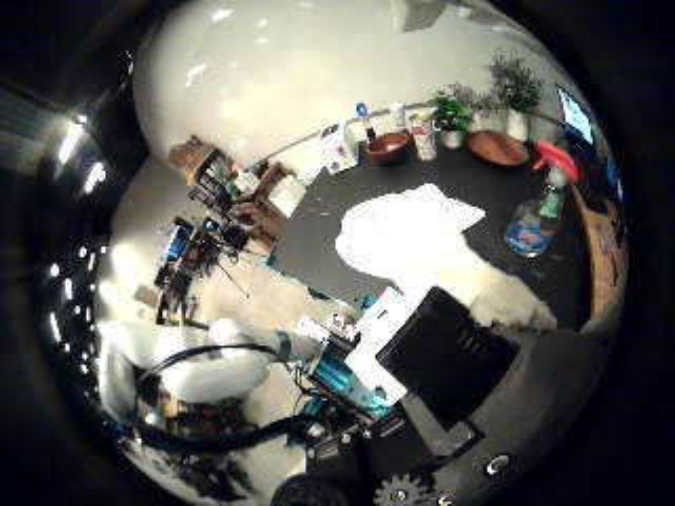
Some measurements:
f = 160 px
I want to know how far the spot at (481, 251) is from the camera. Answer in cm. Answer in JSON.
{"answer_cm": 31}

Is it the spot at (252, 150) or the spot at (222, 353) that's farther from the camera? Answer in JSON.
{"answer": "spot at (252, 150)"}

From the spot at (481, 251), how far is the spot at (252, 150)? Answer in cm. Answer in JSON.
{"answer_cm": 198}

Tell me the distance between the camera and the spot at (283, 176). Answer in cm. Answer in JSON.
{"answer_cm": 143}

